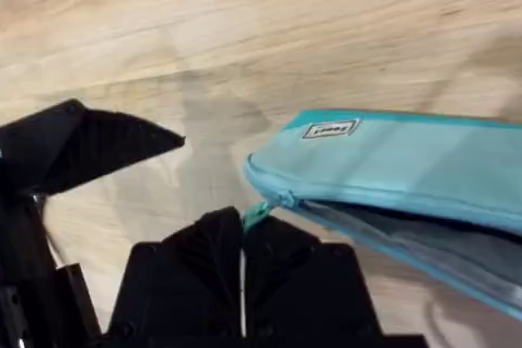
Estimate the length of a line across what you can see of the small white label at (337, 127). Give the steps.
Physical size ≈ 3.1 cm
Edge pixels: (307, 131), (356, 126)
Size in the image = √((356 − 307)² + (131 − 126)²) = 49 px
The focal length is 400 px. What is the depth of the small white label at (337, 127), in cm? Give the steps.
Depth = focal length × physical size / size in the image = 400 × 3.1 / 49 = 25.3 cm
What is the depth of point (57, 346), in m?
0.23
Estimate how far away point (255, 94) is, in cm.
33.9
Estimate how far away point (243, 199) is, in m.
0.36
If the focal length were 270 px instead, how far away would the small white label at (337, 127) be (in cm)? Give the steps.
Depth = focal length × physical size / size in the image = 270 × 3.1 / 49 = 17.1 cm
